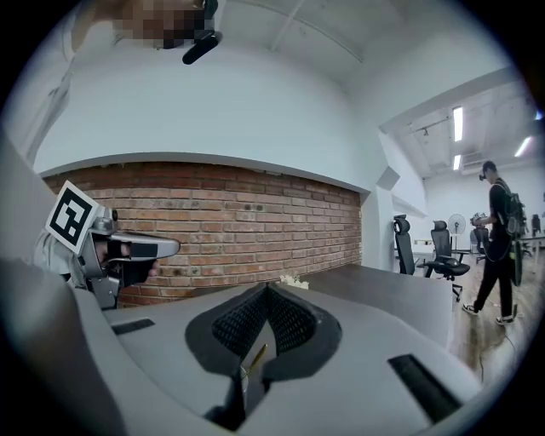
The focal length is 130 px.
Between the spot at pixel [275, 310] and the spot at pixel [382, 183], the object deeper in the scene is the spot at pixel [382, 183].
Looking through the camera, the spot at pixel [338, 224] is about 39 in away.
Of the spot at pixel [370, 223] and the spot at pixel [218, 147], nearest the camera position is the spot at pixel [218, 147].
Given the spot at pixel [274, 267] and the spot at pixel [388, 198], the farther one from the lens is the spot at pixel [388, 198].
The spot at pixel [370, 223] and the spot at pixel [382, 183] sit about 17 in from each other.
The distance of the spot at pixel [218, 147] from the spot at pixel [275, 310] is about 26 in.
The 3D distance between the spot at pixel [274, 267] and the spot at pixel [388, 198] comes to 54 in.
